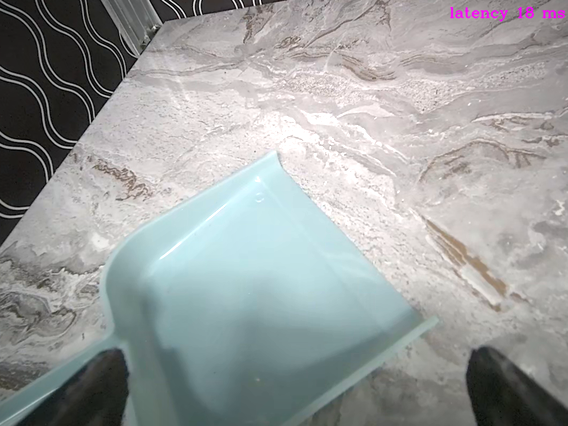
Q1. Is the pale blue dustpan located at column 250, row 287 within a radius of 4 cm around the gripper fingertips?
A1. no

